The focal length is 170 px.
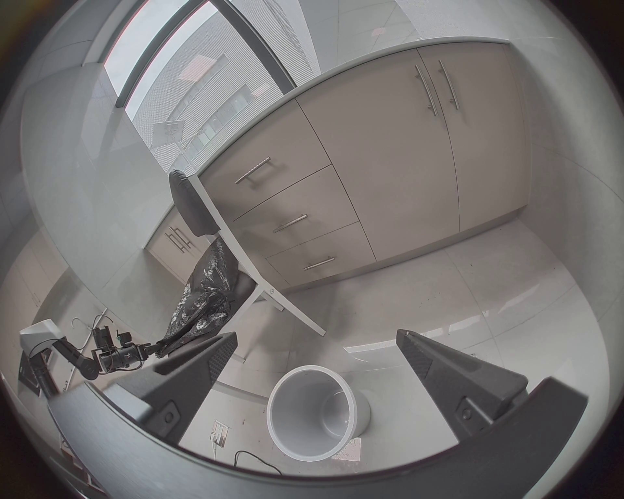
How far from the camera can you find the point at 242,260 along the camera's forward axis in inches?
17.36

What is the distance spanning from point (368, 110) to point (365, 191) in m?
0.242

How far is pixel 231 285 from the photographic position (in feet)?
1.457

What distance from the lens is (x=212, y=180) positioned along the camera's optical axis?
534 mm

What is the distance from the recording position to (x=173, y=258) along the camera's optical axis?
852 mm

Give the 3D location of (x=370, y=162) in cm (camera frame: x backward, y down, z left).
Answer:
(-45.4, -26.0, -17.7)

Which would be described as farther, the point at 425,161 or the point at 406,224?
the point at 406,224

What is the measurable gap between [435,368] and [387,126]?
53.7cm

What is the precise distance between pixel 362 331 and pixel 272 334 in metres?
0.481

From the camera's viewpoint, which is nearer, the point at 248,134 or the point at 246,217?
the point at 248,134

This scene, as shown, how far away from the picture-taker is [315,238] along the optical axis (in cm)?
65.7

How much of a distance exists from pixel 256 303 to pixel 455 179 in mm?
1256

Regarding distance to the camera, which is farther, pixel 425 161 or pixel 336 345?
pixel 336 345

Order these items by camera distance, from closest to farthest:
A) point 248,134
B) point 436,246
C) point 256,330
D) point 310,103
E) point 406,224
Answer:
point 310,103 < point 248,134 < point 406,224 < point 436,246 < point 256,330

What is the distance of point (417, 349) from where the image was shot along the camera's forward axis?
66 millimetres

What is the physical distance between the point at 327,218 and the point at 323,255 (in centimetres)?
17.8

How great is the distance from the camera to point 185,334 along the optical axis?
1.180 ft

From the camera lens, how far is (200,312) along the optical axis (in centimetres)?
37.8

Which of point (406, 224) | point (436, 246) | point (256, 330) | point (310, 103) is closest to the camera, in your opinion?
point (310, 103)

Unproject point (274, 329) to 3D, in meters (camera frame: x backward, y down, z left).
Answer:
(-0.851, 0.433, 0.203)

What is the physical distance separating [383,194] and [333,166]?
18.7cm

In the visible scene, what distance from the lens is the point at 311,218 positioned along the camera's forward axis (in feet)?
1.975

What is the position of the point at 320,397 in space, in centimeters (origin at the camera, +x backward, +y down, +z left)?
(-45.1, 49.7, -3.1)
